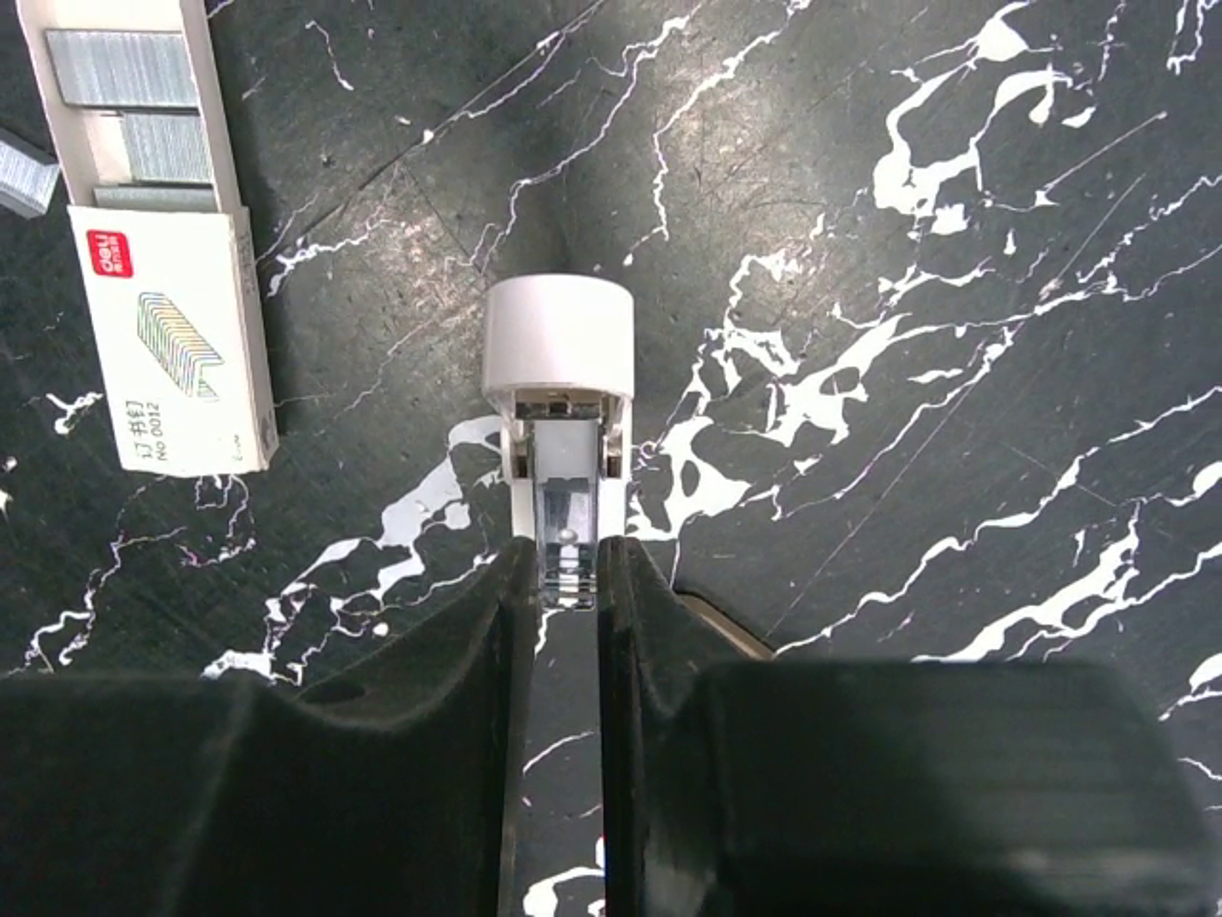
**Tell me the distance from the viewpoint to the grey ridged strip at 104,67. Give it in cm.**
13.6 cm

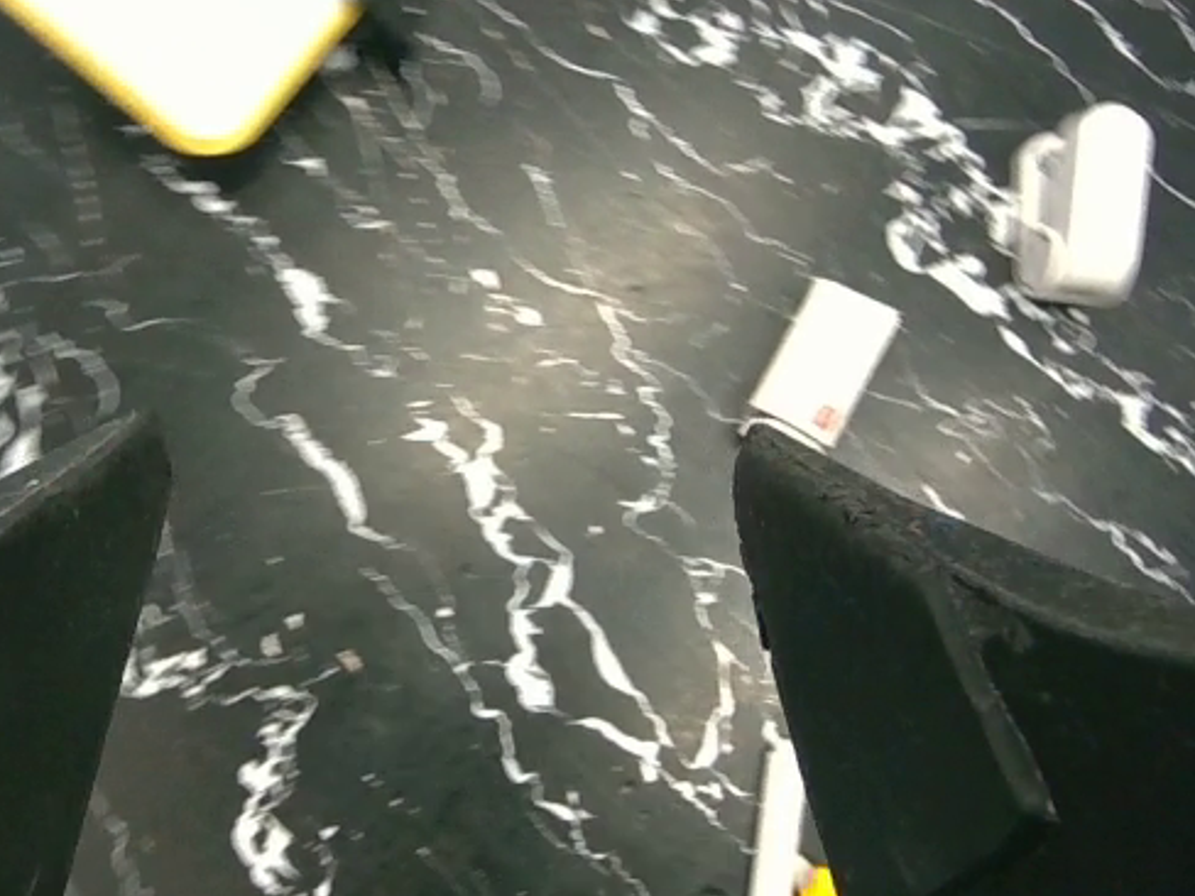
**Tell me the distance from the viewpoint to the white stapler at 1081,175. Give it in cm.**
33.0 cm

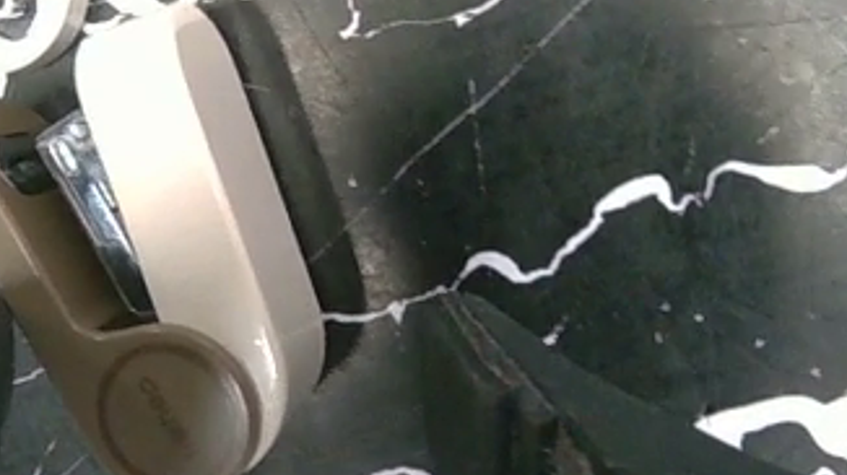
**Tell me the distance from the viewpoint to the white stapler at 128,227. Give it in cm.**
14.1 cm

